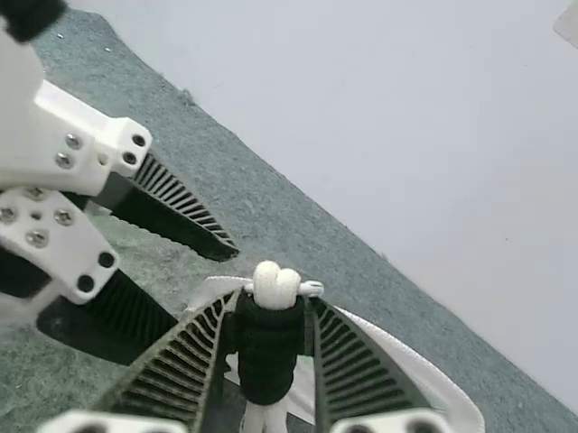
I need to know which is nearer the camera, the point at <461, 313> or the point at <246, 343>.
Should be the point at <246, 343>.

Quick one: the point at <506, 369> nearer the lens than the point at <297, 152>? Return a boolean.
True

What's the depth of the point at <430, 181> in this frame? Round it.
Depth: 55 centimeters.

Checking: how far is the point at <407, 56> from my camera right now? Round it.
Around 52 centimeters.

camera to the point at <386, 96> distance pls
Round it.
55 centimeters, roughly.

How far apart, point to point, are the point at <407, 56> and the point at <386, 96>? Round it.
The distance is about 5 centimeters.

